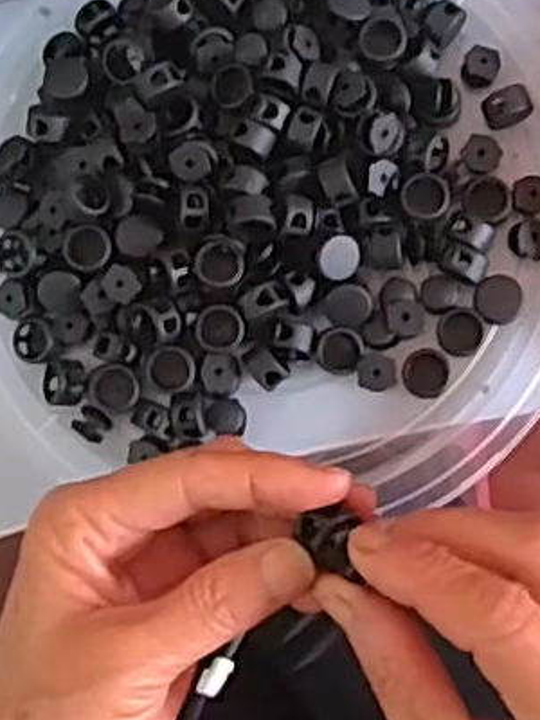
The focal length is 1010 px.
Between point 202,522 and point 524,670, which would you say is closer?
point 524,670

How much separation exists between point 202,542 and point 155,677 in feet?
0.163

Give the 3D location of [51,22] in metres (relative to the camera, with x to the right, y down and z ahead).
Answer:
(-0.085, -0.130, 0.382)

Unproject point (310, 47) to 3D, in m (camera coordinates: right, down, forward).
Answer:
(0.015, -0.113, 0.356)

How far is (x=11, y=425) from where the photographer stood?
371 mm

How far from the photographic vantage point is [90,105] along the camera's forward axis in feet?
1.201

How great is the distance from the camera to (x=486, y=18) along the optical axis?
359 mm

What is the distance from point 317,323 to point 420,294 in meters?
0.038

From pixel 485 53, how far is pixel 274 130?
83 mm

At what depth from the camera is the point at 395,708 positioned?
0.253m

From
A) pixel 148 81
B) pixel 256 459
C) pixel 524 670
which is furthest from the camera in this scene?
pixel 148 81

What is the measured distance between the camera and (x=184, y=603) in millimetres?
261

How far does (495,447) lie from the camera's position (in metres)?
0.343

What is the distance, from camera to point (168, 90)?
35.4cm

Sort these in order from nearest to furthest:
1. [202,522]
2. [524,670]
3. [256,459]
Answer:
[524,670]
[256,459]
[202,522]

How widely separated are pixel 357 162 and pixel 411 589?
16.2cm

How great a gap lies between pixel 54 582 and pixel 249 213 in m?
0.137

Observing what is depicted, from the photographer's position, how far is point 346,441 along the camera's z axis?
359 mm

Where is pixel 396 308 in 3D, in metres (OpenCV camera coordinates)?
(0.045, -0.018, 0.353)

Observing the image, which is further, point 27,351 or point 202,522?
point 27,351

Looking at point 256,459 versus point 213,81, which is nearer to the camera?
point 256,459

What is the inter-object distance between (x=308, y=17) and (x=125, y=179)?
90mm

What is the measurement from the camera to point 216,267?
35.4 centimetres
